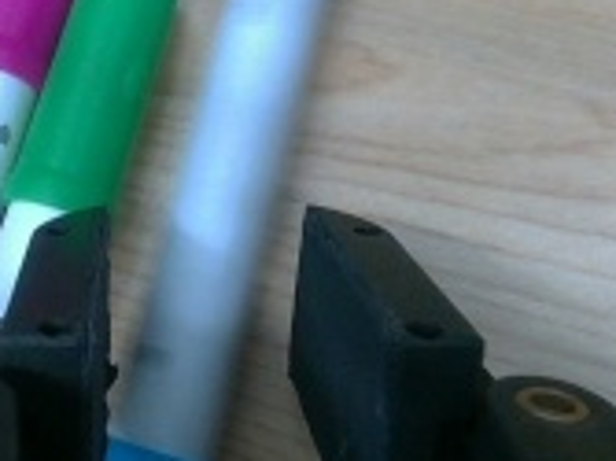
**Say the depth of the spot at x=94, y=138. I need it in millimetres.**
115 mm

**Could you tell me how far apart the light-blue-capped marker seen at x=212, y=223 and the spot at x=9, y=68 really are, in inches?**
1.6 in

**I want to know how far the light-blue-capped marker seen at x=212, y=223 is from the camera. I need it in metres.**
0.113 m

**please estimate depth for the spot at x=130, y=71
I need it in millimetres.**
120 mm

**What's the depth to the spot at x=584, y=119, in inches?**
5.2 in

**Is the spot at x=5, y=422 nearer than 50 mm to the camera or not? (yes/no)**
No

